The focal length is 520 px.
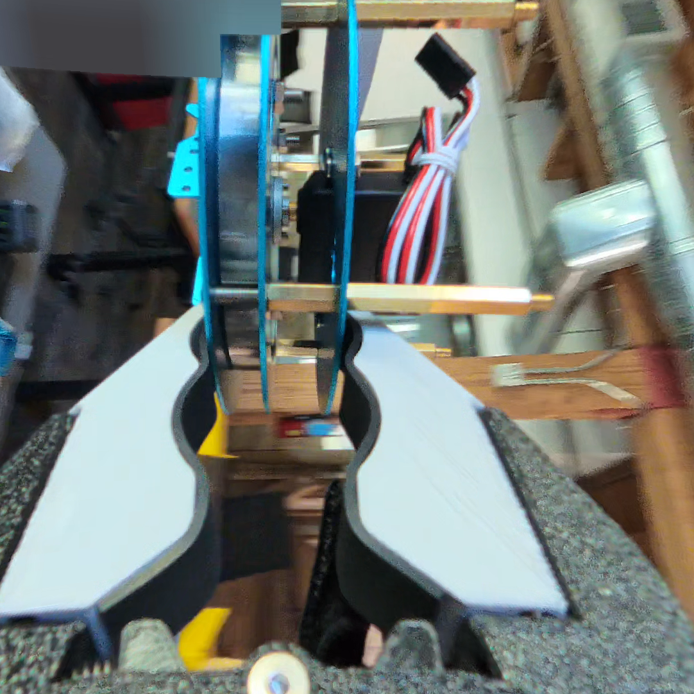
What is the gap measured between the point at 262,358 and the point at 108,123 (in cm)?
311.3

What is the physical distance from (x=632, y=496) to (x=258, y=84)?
4.974 m

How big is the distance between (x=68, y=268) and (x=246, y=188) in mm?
2294

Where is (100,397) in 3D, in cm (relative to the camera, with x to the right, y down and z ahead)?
(-4.6, 0.9, 9.1)

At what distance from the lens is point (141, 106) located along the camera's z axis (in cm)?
274.4

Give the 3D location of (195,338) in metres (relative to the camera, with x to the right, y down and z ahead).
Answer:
(-0.034, -0.002, 0.111)

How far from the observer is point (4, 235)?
0.728m

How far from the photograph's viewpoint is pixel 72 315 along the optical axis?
2.279 m

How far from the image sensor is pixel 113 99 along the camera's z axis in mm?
2519

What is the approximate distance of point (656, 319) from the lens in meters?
2.971

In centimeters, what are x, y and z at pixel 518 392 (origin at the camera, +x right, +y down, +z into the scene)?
(86.8, 23.9, 282.1)

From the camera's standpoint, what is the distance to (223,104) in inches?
4.02

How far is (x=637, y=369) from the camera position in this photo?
2856 mm

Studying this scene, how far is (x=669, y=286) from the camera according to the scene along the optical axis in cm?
266.9

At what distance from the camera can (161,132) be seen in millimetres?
3537
